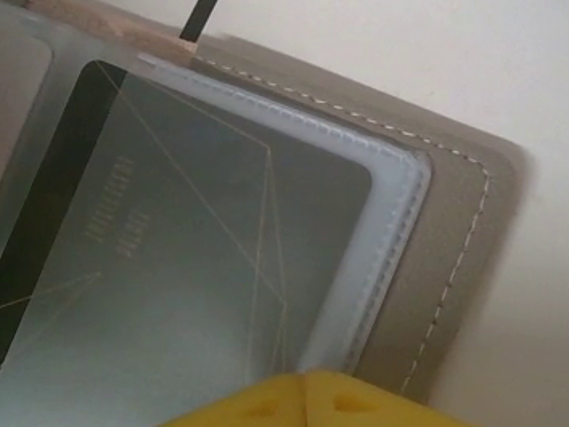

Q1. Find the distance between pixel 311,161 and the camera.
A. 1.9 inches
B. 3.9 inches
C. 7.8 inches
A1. B.

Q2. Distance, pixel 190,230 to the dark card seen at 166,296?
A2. 0.4 inches

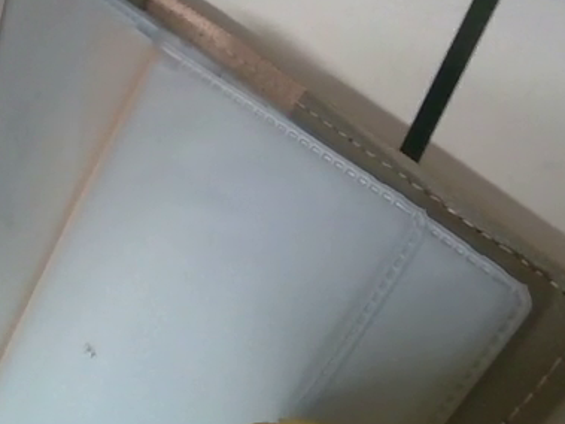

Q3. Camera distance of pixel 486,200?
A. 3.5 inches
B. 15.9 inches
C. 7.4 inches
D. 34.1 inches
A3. A.

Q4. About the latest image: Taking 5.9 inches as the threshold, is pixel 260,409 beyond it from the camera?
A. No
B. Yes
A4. A.

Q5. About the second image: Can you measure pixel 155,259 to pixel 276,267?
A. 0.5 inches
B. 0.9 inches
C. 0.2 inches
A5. B.

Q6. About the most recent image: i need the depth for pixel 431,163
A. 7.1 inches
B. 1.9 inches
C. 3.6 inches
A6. C.

